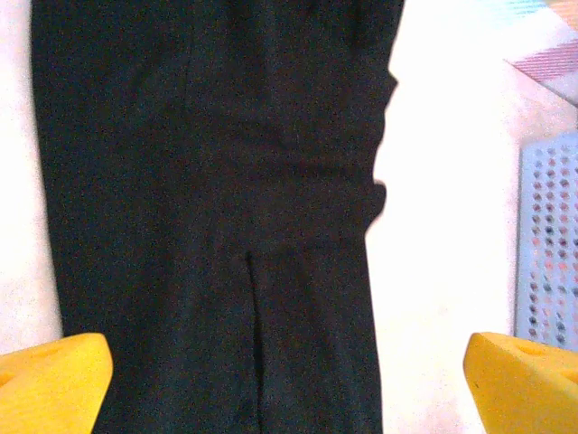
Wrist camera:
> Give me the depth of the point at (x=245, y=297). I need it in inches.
~9.9 inches
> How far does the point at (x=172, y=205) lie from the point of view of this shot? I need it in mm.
~225 millimetres
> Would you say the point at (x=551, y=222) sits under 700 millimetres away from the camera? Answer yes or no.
yes
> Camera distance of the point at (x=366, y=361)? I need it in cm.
~31.1 centimetres
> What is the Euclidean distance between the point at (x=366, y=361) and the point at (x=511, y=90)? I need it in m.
~0.420 metres
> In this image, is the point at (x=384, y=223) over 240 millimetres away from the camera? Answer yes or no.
yes
